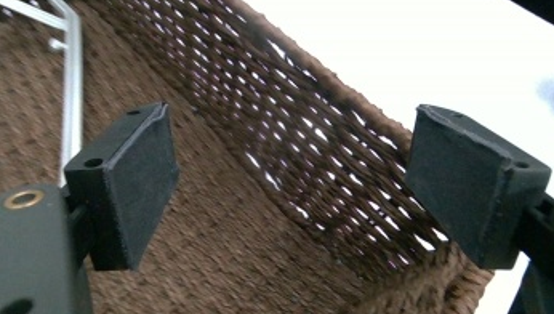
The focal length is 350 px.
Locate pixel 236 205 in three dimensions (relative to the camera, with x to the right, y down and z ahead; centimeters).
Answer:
(-2.9, 3.4, 24.5)

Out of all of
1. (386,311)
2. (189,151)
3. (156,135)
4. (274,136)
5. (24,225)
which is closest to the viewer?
(24,225)

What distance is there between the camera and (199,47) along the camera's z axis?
0.23m

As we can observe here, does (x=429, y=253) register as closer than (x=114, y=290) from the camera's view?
Yes

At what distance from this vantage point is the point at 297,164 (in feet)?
0.72

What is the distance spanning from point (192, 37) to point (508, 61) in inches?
16.12

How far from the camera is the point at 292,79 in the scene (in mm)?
183

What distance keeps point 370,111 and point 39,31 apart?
291 mm

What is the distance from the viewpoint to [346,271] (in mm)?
235

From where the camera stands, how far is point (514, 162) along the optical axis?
0.258 feet

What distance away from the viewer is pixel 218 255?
0.22 m

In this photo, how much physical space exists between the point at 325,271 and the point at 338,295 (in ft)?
0.06

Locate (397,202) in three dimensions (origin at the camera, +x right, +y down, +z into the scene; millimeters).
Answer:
(60, 23, 174)

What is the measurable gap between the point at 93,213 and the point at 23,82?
0.25 meters

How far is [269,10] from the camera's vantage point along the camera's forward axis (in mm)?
387

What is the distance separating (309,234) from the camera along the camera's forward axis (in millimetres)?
244

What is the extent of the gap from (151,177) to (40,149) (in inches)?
7.44

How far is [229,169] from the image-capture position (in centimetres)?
26.0

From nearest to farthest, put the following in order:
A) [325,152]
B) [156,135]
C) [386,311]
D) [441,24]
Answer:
[156,135] → [386,311] → [325,152] → [441,24]

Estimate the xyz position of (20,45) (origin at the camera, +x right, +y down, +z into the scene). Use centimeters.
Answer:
(-21.0, -9.1, 27.9)

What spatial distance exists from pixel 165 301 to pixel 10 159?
142 millimetres

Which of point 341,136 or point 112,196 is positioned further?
point 341,136

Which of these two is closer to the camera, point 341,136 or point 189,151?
point 341,136
